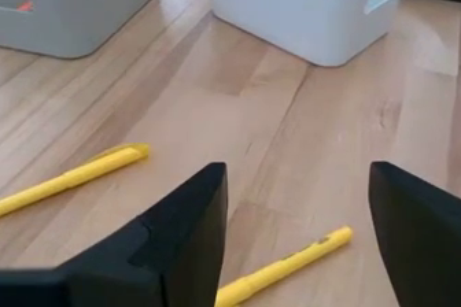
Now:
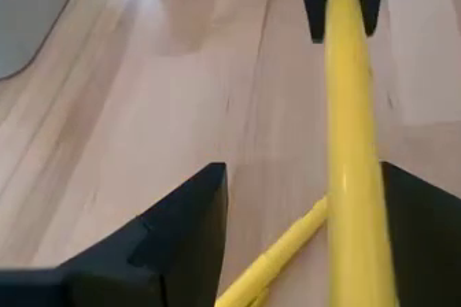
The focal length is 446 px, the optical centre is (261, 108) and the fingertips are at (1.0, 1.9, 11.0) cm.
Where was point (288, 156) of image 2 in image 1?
[282, 211]
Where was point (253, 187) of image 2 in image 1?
[248, 224]
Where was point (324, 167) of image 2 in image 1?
[311, 229]
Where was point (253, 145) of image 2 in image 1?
[258, 190]
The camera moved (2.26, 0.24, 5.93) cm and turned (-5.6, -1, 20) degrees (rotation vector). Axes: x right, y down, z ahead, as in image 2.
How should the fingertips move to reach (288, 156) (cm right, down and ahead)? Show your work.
Same point in image 1: (282, 211)
Lens distortion: small
Without the rotation = (282, 211) rotated by (5.6, 1, -20) degrees = (315, 153)
Disparity in x = 315 - 288 = 27 px
Pixels from centre = 315 - 261 = 54 px
Depth = (focal length * move right - pixels from centre * move ahead) / disparity = (446 * 2.26 - 54 * 5.93) / 27 = (1007.96 - 320.22) / 27 = 687.74 / 27 = 25.5 cm
Right of the camera = (x - centre x) * depth / focal length = (288 - 261) * 25.5 / 446 = 1.5 cm
Down from the camera = (y - centre y) * depth / focal length = (156 - 108) * 25.5 / 446 = 2.7 cm
Offset = (right, down, depth) - fingertips = (1.5, 2.7, 25.5) - (1.0, 1.9, 11.0) = (0.5, 0.8, 14.5) cm
If I closed now, would that point be between the fingertips? no
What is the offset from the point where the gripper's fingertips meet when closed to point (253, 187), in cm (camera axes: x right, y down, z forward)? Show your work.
Same point in image 1: (248, 224)
Lens distortion: small
Without the rotation = (248, 224) rotated by (5.6, 1, -20) degrees = (288, 176)
Disparity in x = 288 - 253 = 35 px
Pixels from centre = 288 - 261 = 27 px
Depth = (focal length * move right - pixels from centre * move ahead) / disparity = (446 * 2.26 - 27 * 5.93) / 35 = (1007.96 - 160.11) / 35 = 847.85 / 35 = 24.2 cm
Right of the camera = (x - centre x) * depth / focal length = (253 - 261) * 24.2 / 446 = -0.4 cm
Down from the camera = (y - centre y) * depth / focal length = (187 - 108) * 24.2 / 446 = 4.3 cm
Offset = (right, down, depth) - fingertips = (-0.4, 4.3, 24.2) - (1.0, 1.9, 11.0) = (-1.4, 2.4, 13.2) cm
If I closed now, would that point be between the fingertips? no
